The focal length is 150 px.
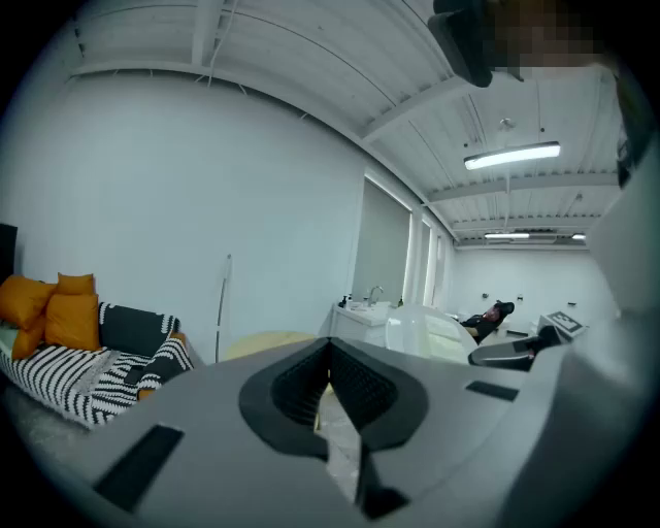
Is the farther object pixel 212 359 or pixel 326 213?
pixel 326 213

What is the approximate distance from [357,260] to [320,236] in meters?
0.685

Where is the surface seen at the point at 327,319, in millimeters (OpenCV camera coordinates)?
(-36, 559, 1537)

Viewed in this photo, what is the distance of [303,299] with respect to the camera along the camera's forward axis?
4.520 feet

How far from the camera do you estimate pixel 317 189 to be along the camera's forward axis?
4.679 ft

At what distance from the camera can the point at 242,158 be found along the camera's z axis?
101.5 centimetres

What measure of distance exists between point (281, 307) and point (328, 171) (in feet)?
4.662

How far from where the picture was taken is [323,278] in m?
1.498

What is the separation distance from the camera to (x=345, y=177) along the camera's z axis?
5.377ft

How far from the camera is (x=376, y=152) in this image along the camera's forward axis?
1.688 metres

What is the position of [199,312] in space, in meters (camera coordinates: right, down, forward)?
(-0.937, 0.347, 0.892)

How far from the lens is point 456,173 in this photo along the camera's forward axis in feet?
6.384

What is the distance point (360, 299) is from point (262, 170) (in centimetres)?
179.6

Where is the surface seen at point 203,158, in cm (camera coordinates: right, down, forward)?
(-95.8, -80.2, 84.0)

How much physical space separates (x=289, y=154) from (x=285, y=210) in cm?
56.8

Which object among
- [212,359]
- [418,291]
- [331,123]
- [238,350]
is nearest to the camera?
[238,350]

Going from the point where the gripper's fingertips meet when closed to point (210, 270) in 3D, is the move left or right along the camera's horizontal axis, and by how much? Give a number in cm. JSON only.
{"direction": "left", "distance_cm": 85.6}

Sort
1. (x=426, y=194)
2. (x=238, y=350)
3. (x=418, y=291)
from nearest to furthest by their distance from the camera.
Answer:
(x=238, y=350)
(x=426, y=194)
(x=418, y=291)

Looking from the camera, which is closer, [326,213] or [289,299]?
[289,299]

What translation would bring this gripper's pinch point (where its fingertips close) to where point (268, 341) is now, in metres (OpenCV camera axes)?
(-0.334, 0.354, 0.627)

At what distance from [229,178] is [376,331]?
67.96 inches

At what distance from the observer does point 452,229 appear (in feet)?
12.418

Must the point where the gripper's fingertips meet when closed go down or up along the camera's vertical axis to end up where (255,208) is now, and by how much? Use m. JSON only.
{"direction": "up", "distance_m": 0.489}

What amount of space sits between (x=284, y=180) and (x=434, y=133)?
1.909 m

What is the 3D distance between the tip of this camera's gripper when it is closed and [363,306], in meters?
1.713

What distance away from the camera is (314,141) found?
4.527 ft

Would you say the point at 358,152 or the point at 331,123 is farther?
the point at 358,152
